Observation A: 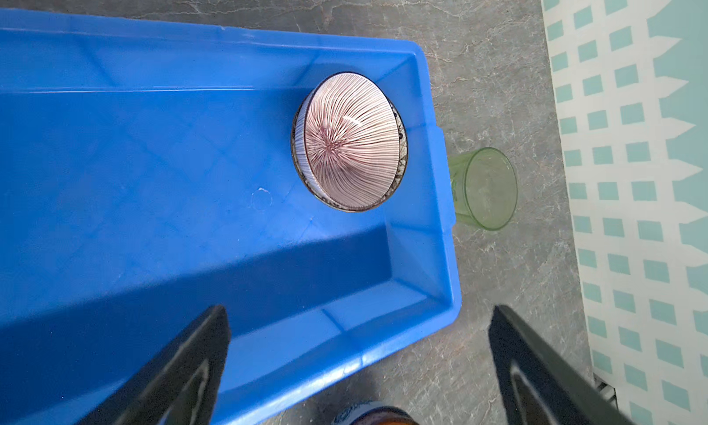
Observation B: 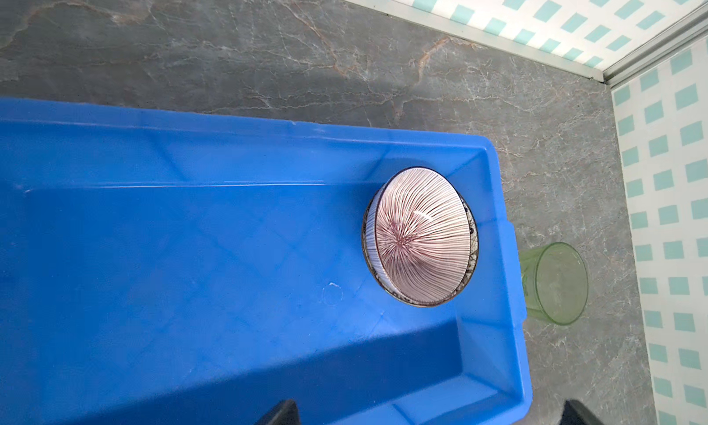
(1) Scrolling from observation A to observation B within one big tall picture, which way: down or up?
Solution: up
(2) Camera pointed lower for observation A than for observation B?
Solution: yes
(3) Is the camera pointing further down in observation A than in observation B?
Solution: yes
